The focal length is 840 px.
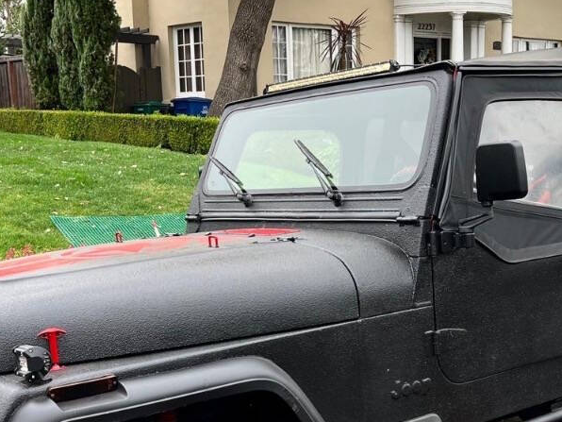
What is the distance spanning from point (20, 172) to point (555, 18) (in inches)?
745

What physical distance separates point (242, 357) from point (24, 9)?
19351 millimetres

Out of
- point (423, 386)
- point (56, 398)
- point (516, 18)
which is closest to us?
point (56, 398)

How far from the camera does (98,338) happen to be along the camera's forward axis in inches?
95.7

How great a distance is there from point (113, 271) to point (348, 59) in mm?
17786

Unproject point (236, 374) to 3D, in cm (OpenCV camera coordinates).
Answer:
(-13, 48, 248)

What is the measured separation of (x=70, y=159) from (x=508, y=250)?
35.2ft

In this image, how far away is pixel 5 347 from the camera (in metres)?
2.39

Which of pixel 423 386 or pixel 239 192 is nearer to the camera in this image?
pixel 423 386

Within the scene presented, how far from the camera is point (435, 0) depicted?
21243mm

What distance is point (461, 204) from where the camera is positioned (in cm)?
311

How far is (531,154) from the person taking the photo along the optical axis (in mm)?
3487

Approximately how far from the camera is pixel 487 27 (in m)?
23.7

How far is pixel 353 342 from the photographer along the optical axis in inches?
111

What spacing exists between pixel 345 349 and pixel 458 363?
1.79 ft

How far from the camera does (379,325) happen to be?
2883 mm

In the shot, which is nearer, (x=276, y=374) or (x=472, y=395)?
(x=276, y=374)

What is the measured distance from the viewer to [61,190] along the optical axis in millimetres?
10566

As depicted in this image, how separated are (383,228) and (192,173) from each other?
29.7ft

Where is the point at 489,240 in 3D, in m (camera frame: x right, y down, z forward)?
(0.80, 0.11, 3.18)

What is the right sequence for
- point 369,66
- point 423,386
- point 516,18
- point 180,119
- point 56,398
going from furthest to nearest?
point 516,18 > point 180,119 > point 369,66 > point 423,386 > point 56,398

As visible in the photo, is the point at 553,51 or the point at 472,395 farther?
the point at 553,51

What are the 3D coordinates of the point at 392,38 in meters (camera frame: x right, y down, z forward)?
(2.90, -4.43, 21.91)
